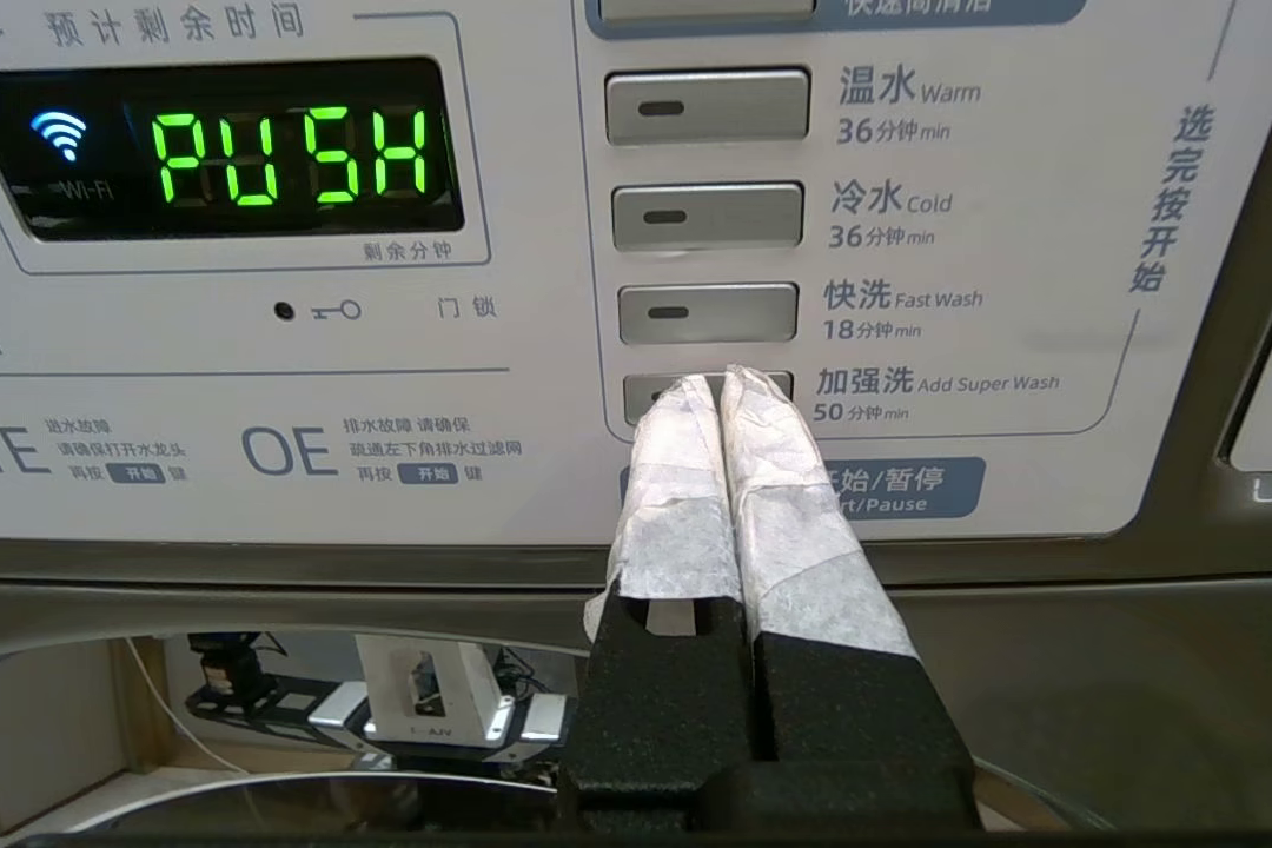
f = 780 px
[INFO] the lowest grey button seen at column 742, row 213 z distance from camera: 122 mm
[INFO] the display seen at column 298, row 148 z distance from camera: 120 mm
